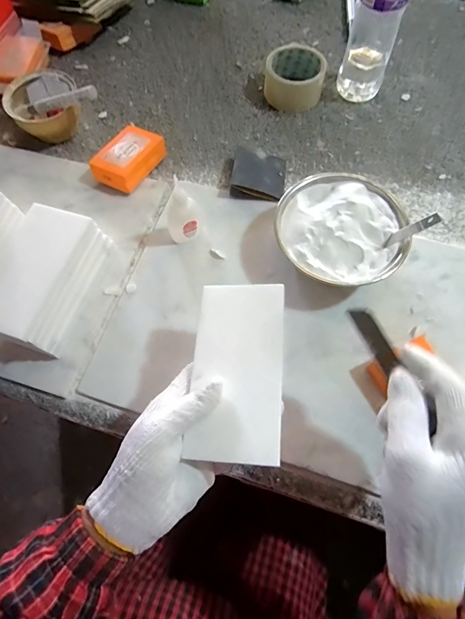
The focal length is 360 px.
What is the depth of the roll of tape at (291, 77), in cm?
54.8
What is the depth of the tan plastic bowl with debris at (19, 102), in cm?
52.3
